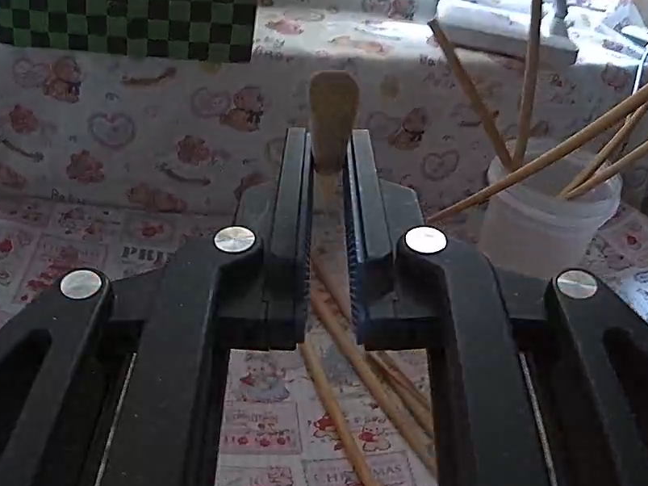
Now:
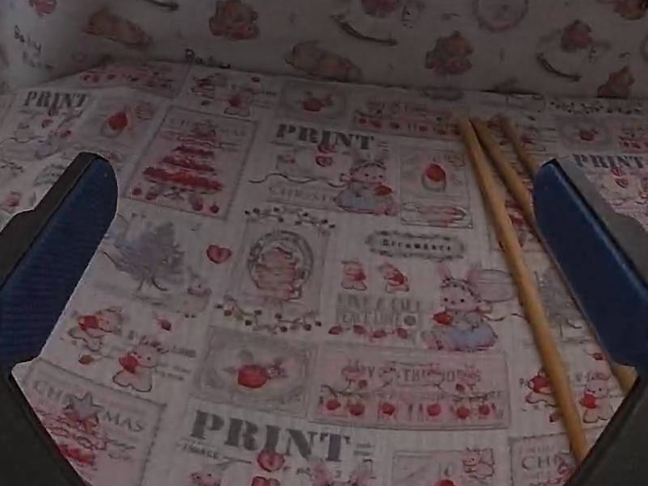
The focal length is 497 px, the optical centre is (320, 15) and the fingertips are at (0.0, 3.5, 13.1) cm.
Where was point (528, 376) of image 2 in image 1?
[314, 419]
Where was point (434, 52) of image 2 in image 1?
[240, 187]
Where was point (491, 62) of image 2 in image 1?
[287, 192]
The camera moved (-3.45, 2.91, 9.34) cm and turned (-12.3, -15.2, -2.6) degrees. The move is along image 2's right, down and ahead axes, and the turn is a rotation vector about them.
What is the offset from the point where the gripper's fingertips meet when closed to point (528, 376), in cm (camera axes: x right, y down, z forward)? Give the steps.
In image 1: (314, 419)
Lens distortion: too large to triangulate
Depth ~ 14.3 cm
Right of the camera ~ 8.1 cm
Down from the camera ~ 14.0 cm
From the fingertips = (right, down, depth) - fingertips = (8.1, 14.0, 14.3) - (0.0, 3.5, 13.1) = (8.1, 10.5, 1.2) cm
Would the fingertips close on that exact spot? no
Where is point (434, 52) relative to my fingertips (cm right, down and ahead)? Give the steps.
In image 1: (240, 187)
Lens distortion: too large to triangulate
Depth ~ 29.9 cm
Right of the camera ~ 7.0 cm
Down from the camera ~ 2.3 cm
From the fingertips = (right, down, depth) - fingertips = (7.0, 2.3, 29.9) - (0.0, 3.5, 13.1) = (7.0, -1.2, 16.8) cm
Would the fingertips close on that exact spot? no
